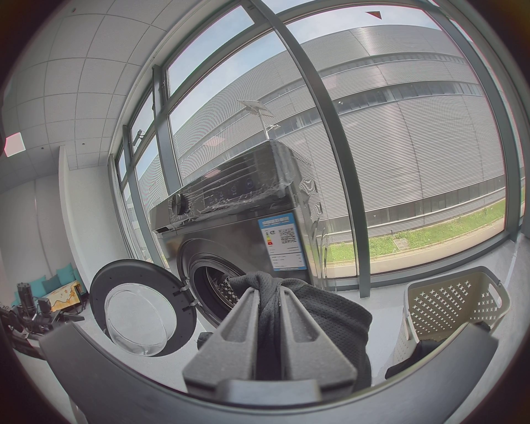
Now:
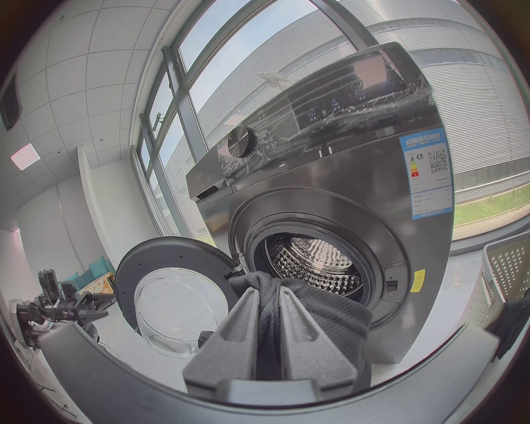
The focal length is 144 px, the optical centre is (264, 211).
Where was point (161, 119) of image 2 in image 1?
[141, 136]
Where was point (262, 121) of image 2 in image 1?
[190, 194]
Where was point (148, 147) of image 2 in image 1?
[126, 158]
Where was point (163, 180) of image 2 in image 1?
[136, 193]
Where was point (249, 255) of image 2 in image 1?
[191, 279]
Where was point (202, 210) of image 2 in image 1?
[160, 240]
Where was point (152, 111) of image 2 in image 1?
[134, 126]
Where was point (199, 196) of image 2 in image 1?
[157, 230]
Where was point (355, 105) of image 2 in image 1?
[234, 197]
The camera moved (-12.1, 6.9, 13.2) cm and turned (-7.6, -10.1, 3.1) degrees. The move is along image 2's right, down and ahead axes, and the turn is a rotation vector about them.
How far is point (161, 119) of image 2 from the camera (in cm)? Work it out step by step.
Same point in image 1: (141, 136)
Lens distortion: too large to triangulate
Estimated depth ≈ 157.1 cm
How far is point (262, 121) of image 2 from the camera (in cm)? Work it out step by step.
Same point in image 1: (190, 194)
Lens distortion: too large to triangulate
Estimated depth ≈ 21.4 cm
